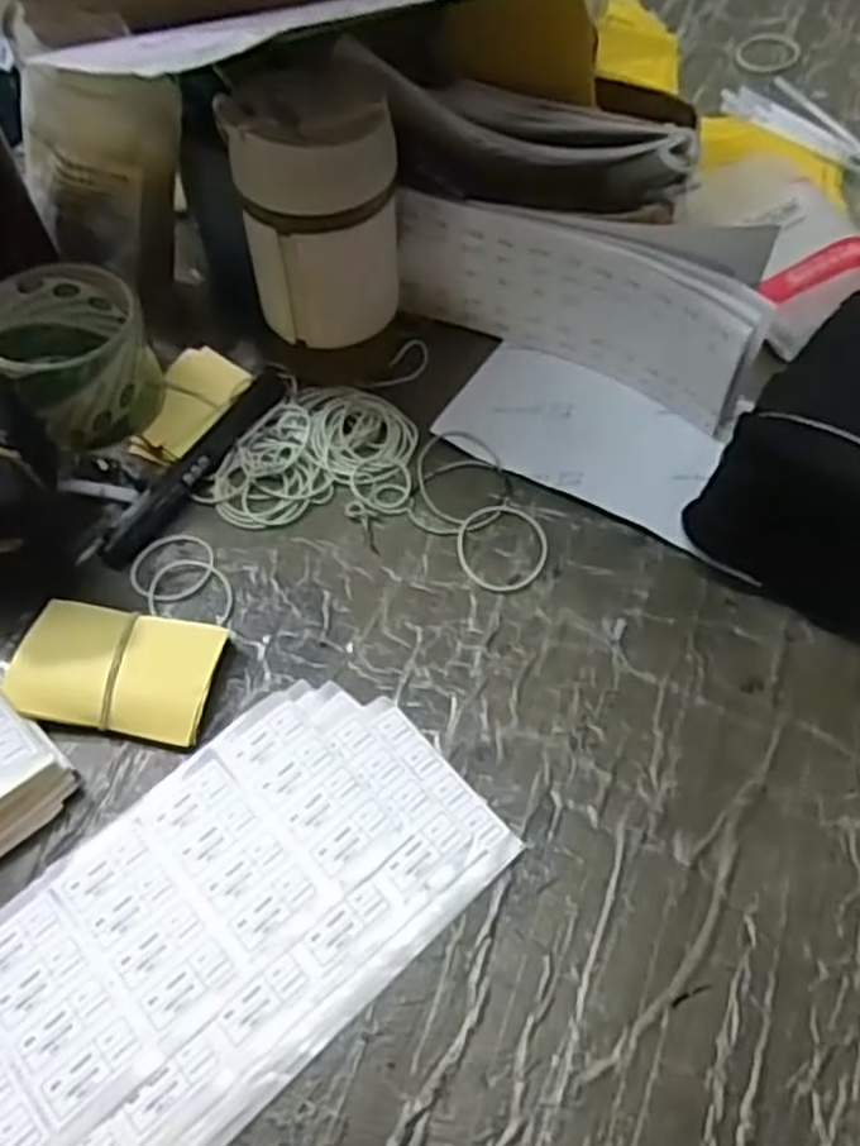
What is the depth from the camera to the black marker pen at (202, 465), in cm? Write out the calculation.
Opposite edges: (279, 373), (105, 563)
Actual span parallel to the image plane ≈ 14.3 cm
Apparent span = √((279 - 105)² + (563 - 373)²) = 258 px
Focal length ≈ 890 px
Depth = focal length × actual span / apparent span = 890 × 14.3 / 258 = 49.3 cm
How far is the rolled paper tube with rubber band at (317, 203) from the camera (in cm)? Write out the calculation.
Opposite edges: (292, 67), (353, 346)
Actual span parallel to the image plane ≈ 15.3 cm
Apparent span = √((353 - 292)² + (346 - 67)²) = 286 px
Depth = focal length × actual span / apparent span = 890 × 15.3 / 286 = 47.6 cm
